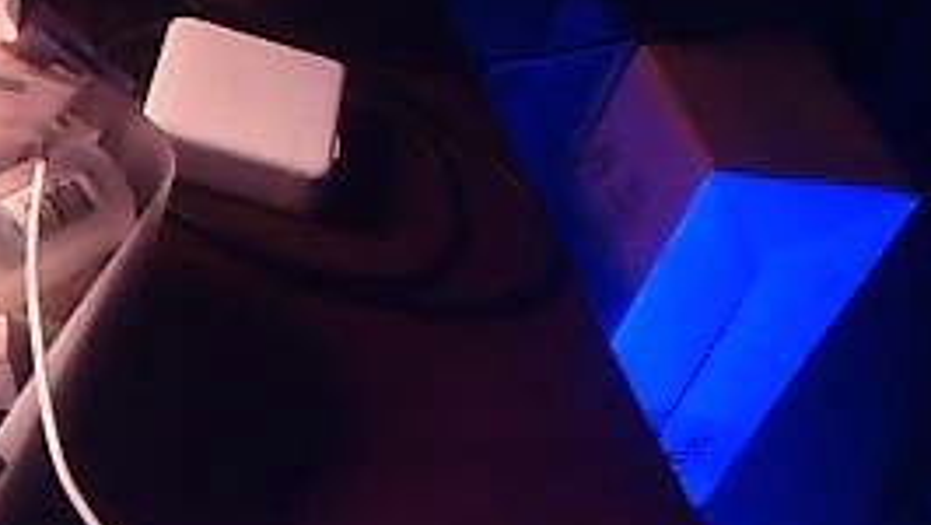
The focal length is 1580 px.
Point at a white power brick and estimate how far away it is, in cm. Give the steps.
Pixel: (246, 106)
Endpoints: (153, 88), (338, 143)
Apparent span = sqrt((338 - 153)**2 + (143 - 88)**2) = 193 px
Real span ~ 7.7 cm
Distance from the camera = focal length * real span / apparent span = 1580 * 7.7 / 193 = 63.0 cm
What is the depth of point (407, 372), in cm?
60.3
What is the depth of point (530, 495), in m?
0.578
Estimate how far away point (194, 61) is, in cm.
64.7
